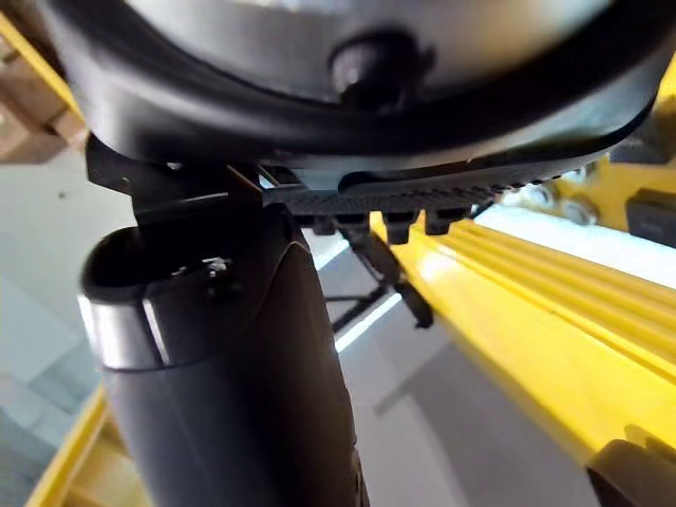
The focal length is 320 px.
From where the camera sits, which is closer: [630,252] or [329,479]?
[329,479]

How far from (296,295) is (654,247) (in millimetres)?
217

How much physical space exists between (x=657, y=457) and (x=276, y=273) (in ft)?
0.882

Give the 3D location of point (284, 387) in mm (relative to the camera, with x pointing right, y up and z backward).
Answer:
(-12, -25, -62)

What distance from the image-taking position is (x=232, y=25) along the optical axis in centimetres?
4.3

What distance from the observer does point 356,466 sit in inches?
3.49

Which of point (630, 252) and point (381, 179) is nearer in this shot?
point (381, 179)

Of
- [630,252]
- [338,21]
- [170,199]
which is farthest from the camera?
[630,252]

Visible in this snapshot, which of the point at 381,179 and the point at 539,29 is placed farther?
the point at 381,179

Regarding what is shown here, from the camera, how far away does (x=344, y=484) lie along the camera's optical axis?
0.079 meters

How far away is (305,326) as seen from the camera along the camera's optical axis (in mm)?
69

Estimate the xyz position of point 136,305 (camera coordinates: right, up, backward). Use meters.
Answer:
(-0.032, -0.007, -0.049)

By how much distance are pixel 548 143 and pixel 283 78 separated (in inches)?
2.03

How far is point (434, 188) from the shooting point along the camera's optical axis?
7.9 centimetres

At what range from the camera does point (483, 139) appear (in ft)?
0.182

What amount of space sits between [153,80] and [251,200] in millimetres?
26

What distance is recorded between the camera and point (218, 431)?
5.5 centimetres

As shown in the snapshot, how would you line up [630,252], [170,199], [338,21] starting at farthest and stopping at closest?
[630,252] > [170,199] > [338,21]

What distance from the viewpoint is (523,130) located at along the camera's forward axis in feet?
0.181

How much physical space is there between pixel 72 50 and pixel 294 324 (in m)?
0.057

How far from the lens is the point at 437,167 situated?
0.229 feet

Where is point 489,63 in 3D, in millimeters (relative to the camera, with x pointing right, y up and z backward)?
(22, 29, -48)
